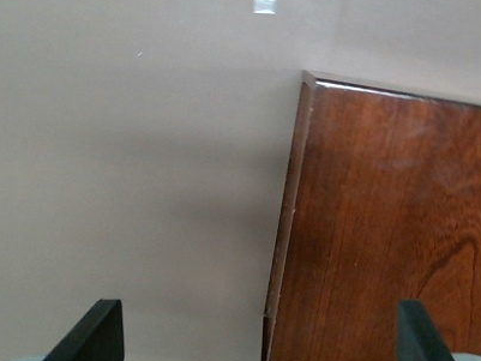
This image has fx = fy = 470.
> how far is the box seen at <430, 244> off the gripper centerline, left or right?
[1] 131 mm to the right [2] 131 mm to the left
1
> How far does the hand have to reach forward to get level with the box seen at <430, 244>?
[1] 236 mm [2] 115 mm
1
